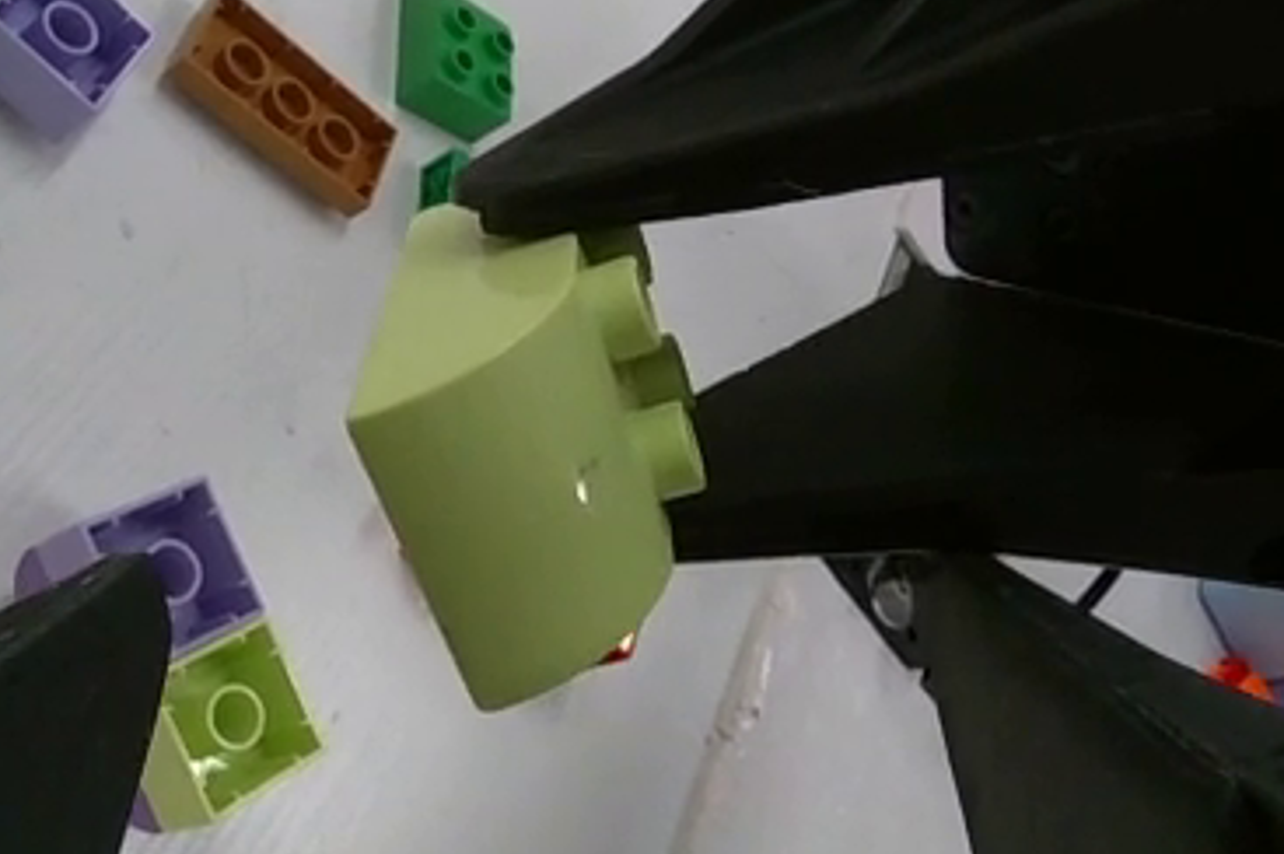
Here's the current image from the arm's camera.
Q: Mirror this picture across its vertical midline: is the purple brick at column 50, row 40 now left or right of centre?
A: Right.
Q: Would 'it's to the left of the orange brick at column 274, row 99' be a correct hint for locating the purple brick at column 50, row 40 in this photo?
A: Yes.
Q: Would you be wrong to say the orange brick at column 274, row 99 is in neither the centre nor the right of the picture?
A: No.
